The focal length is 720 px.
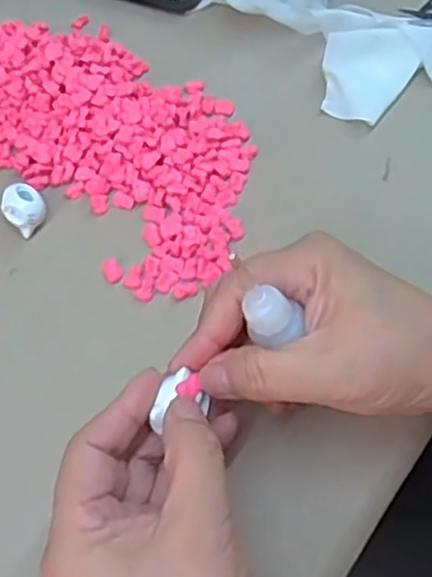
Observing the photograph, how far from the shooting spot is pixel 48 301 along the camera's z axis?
1.195 feet

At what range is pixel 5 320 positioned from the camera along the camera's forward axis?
362mm

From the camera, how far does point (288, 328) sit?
281 millimetres

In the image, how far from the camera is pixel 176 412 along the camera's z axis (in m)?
0.277

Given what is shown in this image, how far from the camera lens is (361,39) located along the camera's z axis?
415 mm

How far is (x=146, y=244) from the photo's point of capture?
371mm

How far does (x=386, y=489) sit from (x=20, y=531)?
153mm

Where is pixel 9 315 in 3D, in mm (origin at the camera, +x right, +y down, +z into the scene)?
(-103, 12, 363)

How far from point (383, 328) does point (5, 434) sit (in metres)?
0.178

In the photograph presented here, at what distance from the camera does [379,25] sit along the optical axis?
0.416 metres

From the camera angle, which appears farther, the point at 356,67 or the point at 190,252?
the point at 356,67

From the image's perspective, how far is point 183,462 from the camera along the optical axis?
0.261m

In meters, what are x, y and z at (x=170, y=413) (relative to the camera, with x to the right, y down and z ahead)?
(-0.017, 0.045, 0.277)

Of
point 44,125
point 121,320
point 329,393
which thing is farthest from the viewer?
point 44,125

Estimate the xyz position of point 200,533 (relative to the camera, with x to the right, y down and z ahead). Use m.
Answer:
(-0.005, 0.078, 0.250)

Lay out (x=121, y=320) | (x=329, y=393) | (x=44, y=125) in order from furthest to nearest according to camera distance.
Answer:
(x=44, y=125) > (x=121, y=320) > (x=329, y=393)

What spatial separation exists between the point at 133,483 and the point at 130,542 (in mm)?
41

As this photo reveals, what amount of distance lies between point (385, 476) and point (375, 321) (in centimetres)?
8.3

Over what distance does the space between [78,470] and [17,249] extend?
147mm

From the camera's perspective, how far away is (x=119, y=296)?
361mm

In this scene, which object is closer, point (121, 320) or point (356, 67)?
point (121, 320)

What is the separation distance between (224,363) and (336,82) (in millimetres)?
205
